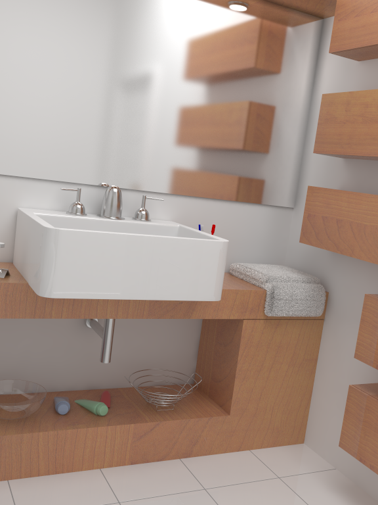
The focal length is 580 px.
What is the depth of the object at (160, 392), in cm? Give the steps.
Endpoints: (127, 379), (197, 386)
Real size: about 29.3 cm
Apparent size = sqrt((197 - 127)^2 + (386 - 379)^2) = 70 px
Distance from the camera = focal length * real size / apparent size = 580 * 29.3 / 70 = 242.8 cm
